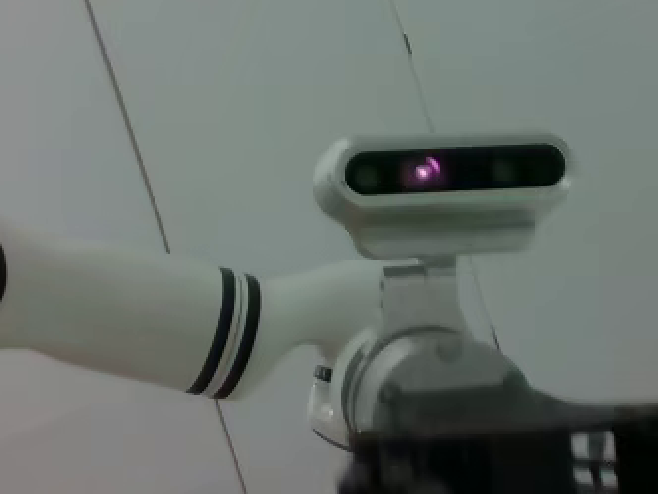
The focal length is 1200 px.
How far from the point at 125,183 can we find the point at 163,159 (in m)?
0.056

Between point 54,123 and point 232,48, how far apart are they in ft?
0.785

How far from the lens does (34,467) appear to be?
62.24 inches

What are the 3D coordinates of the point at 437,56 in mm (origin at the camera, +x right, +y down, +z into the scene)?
(131, -231, 1442)

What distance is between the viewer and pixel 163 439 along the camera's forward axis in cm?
155.6

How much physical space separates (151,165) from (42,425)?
0.361 m

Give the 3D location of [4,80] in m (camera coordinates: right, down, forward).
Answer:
(-0.395, -0.205, 1.502)

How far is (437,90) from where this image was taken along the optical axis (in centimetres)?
144.8

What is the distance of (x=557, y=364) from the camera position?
149.8cm

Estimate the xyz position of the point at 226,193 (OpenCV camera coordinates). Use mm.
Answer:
(-125, -66, 1486)

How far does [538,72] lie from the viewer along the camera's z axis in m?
1.433

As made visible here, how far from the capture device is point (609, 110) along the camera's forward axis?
1430mm

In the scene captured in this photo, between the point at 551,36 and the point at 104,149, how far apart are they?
56.5cm

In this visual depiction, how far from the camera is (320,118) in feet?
4.802

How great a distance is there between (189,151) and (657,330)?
0.619m

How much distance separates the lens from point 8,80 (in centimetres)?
150.2

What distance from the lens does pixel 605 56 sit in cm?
142.0

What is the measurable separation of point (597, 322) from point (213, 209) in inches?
19.57
